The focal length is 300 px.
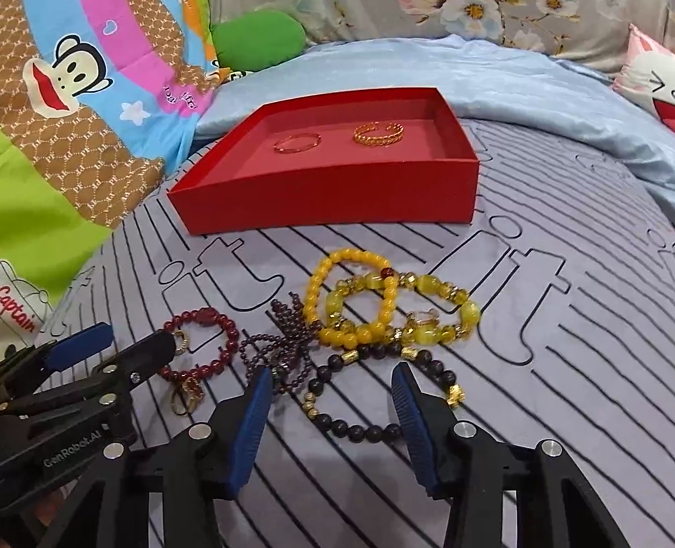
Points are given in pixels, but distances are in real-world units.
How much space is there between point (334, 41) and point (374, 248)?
3.666 feet

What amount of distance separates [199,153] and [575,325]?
0.51 metres

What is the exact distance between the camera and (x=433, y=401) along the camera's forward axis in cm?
8.8

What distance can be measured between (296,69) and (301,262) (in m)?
0.70

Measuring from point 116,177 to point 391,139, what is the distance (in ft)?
1.37

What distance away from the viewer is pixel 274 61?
0.83m

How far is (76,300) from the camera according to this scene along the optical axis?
0.23 m

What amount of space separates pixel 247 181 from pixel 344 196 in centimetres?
7.0

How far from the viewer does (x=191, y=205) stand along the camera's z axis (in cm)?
22.9

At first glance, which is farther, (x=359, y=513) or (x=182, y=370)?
(x=182, y=370)

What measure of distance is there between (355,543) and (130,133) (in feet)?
1.95

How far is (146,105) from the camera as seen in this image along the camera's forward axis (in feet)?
1.40

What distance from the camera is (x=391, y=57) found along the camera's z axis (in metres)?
0.62

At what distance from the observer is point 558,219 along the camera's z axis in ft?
0.64

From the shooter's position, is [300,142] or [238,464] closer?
[238,464]

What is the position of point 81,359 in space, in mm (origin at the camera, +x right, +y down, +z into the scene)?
(-170, 52, 143)

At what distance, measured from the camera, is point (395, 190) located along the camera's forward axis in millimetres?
194

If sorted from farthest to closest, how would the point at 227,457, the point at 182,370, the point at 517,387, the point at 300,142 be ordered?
the point at 300,142
the point at 182,370
the point at 517,387
the point at 227,457

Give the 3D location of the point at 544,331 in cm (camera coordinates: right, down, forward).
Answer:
(11.5, 2.9, 13.8)

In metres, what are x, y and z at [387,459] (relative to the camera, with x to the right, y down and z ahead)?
(0.022, 0.080, 0.114)

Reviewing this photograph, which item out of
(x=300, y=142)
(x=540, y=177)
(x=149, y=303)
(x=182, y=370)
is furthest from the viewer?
(x=300, y=142)

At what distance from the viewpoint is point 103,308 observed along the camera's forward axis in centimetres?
21.5

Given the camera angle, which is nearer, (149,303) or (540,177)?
(149,303)
